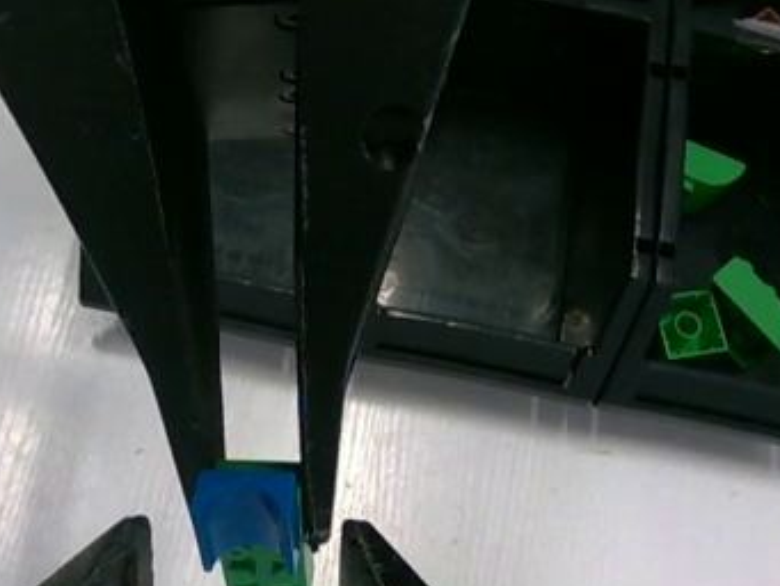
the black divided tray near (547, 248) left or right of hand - Right.
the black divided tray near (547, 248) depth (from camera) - 46 centimeters.
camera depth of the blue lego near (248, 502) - 15 centimeters.
